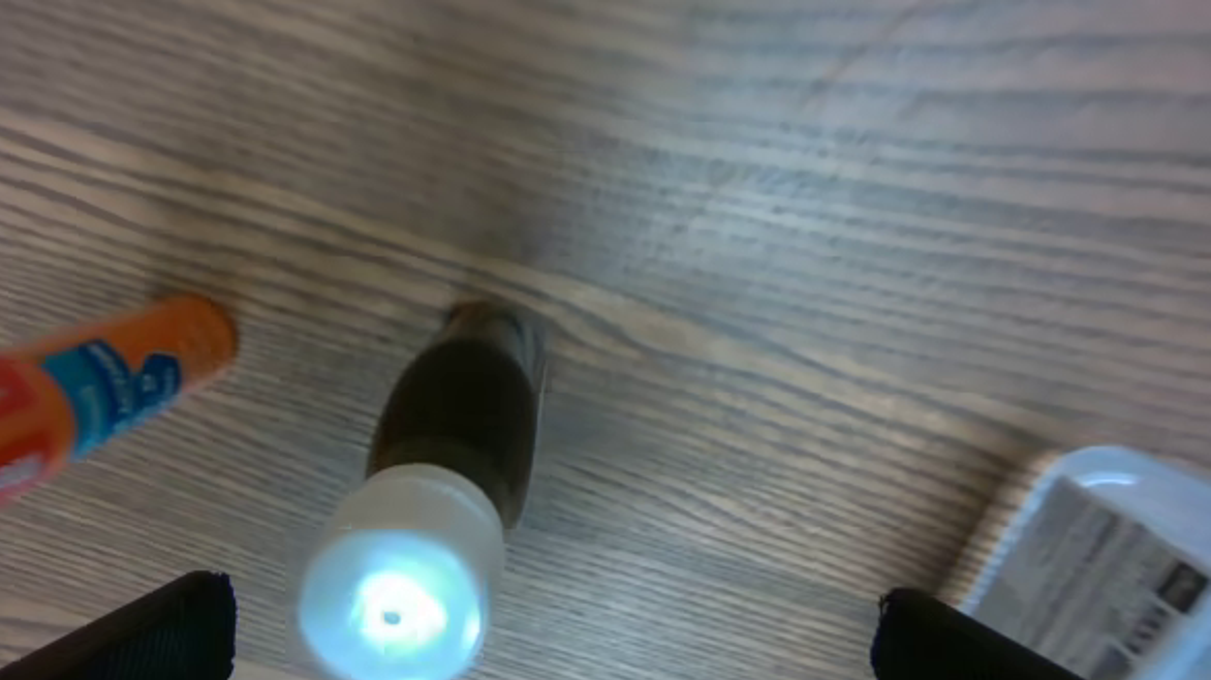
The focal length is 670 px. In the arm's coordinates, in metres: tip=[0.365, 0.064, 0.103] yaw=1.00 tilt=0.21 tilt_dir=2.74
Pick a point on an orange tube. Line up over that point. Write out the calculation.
Orange tube: pixel (42, 404)
Where the gripper would land: (563, 394)
Offset right in the image ≈ -0.100 m
Offset up in the image ≈ 0.017 m
Image right, in the arm's axes = (cos(yaw), sin(yaw)) = (cos(1.00), sin(1.00)) = (0.540, 0.841)
Image up, in the arm's axes = (-sin(yaw), cos(yaw)) = (-0.841, 0.540)
Move = offset right · image right + offset up · image up = -0.100 · (0.540, 0.841) + 0.017 · (-0.841, 0.540) = (-0.068, -0.075) m
Target = tip + move = (0.365, 0.064) + (-0.068, -0.075) = (0.297, -0.011) m
Distance to move = √((-0.068)² + (-0.075)²) = 0.101 m
Lined up to begin with (within 0.02 m)? 0.101 ≥ 0.02, so no
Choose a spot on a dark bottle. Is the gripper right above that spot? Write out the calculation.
Dark bottle: pixel (447, 497)
Where the gripper would land: (563, 394)
Offset right in the image ≈ -0.015 m
Offset up in the image ≈ 0.013 m (measured in the arm's xy plane; from this camera angle, the point appears below the landing spot)
Image right, in the arm's axes = (cos(yaw), sin(yaw)) = (cos(1.00), sin(1.00)) = (0.540, 0.841)
Image up, in the arm's axes = (-sin(yaw), cos(yaw)) = (-0.841, 0.540)
Move = offset right · image right + offset up · image up = -0.015 · (0.540, 0.841) + 0.013 · (-0.841, 0.540) = (-0.019, -0.006) m
Target = tip + move = (0.365, 0.064) + (-0.019, -0.006) = (0.346, 0.058) m
Distance to move = √((-0.019)² + (-0.006)²) = 0.01992 m
Lined up (within 0.02 m)? 0.01992 < 0.02, so yes
